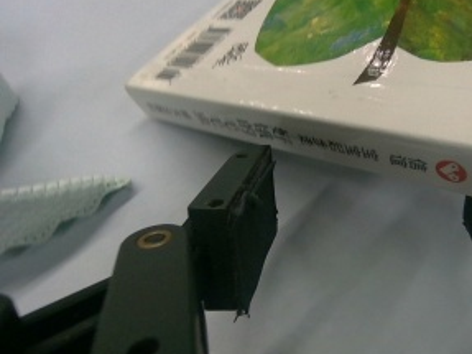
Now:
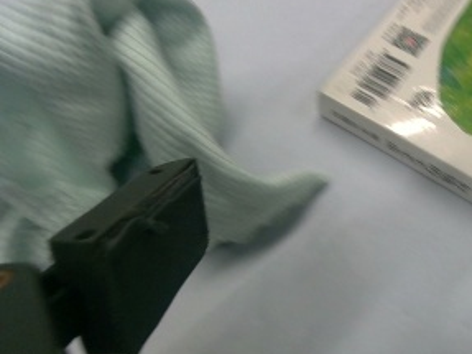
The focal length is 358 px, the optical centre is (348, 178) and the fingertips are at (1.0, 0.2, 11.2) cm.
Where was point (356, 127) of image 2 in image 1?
[169, 113]
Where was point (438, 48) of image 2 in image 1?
[272, 2]
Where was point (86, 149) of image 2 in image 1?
out of view
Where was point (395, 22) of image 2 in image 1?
out of view
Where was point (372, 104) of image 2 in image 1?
[174, 78]
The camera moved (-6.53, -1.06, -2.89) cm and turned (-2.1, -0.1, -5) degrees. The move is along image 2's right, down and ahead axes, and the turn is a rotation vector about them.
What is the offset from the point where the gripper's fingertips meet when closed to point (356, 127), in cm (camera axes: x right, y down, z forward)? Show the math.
Same point in image 1: (169, 113)
Lens distortion: small
Corrected for the turn = (169, 113) rotated by (2.1, 0.1, 5) degrees = (175, 84)
Parallax in x = 175 - 356 = -181 px
Pixels from centre = 175 - 348 = -173 px
Depth = (focal length * move right - pixels from centre * move ahead) / parallax = (358 * (-6.53) - (-173) * (-2.89)) / (-181) = (-2337.74 - 499.97) / (-181) = -2837.71 / (-181) = 15.7 cm
Right of the camera = (x - centre x) * depth / focal length = (356 - 348) * 15.7 / 358 = 0.4 cm
Down from the camera = (y - centre y) * depth / focal length = (127 - 178) * 15.7 / 358 = -2.2 cm
Offset = (right, down, depth) - fingertips = (0.4, -2.2, 15.7) - (1.0, 0.2, 11.2) = (-0.6, -2.4, 4.5) cm
Between the fingers? no
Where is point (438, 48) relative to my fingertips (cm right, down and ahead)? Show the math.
Same point in image 1: (272, 2)
Lens distortion: small
Corrected for the turn = (272, 2) rotated by (2.1, 0.1, 5) degrees = (288, -21)
Parallax in x = 288 - 438 = -150 px
Pixels from centre = 288 - 348 = -60 px
Depth = (focal length * move right - pixels from centre * move ahead) / parallax = (358 * (-6.53) - (-60) * (-2.89)) / (-150) = (-2337.74 - 173.4) / (-150) = -2511.14 / (-150) = 16.7 cm
Right of the camera = (x - centre x) * depth / focal length = (438 - 348) * 16.7 / 358 = 4.2 cm
Down from the camera = (y - centre y) * depth / focal length = (48 - 178) * 16.7 / 358 = -6.1 cm
Offset = (right, down, depth) - fingertips = (4.2, -6.1, 16.7) - (1.0, 0.2, 11.2) = (3.2, -6.3, 5.5) cm
Between the fingers? no
